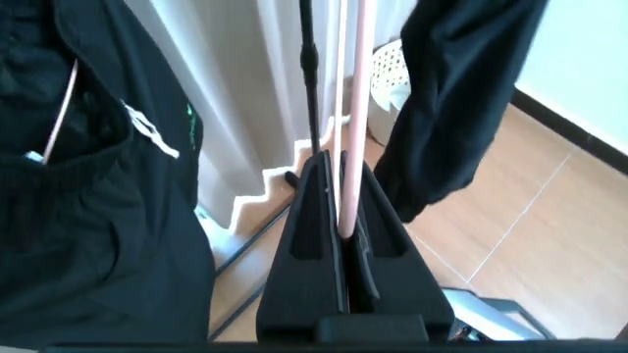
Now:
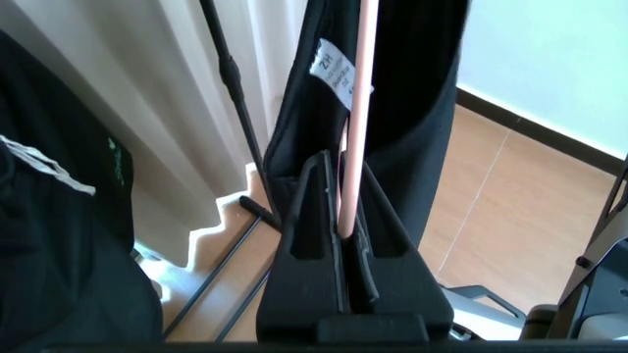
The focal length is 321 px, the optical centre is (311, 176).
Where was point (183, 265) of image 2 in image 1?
[226, 227]
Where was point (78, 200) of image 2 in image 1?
[164, 161]
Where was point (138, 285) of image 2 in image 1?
[199, 239]
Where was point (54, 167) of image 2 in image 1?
[152, 130]
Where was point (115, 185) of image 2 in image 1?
[188, 149]
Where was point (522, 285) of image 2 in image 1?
[556, 309]
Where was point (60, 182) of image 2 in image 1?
[154, 145]
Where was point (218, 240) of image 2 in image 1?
[260, 209]
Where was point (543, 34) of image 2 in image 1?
out of view
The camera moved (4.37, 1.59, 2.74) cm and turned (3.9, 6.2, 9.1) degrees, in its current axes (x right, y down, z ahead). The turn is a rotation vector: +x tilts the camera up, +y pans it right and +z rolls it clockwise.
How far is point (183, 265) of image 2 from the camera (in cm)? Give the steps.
Match in image 1: (226, 227)
Lens distortion: small
With the camera's turn undone = (226, 227) rotated by (-3.9, -6.2, -9.1) degrees = (198, 268)
Parallax in x = 198 - 183 = 15 px
Pixels from centre = 198 - 311 = -113 px
Depth = (focal length * move right - pixels from centre * move ahead) / parallax = (321 * 4.37 - (-113) * 2.74) / 15 = (1402.77 - (-309.62)) / 15 = 1712.39 / 15 = 114.2 cm
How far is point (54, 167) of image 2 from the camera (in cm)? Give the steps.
Match in image 1: (152, 130)
Lens distortion: small
With the camera's turn undone = (152, 130) rotated by (-3.9, -6.2, -9.1) degrees = (103, 180)
Parallax in x = 103 - 54 = 49 px
Pixels from centre = 103 - 311 = -208 px
Depth = (focal length * move right - pixels from centre * move ahead) / parallax = (321 * 4.37 - (-208) * 2.74) / 49 = (1402.77 - (-569.92)) / 49 = 1972.69 / 49 = 40.3 cm
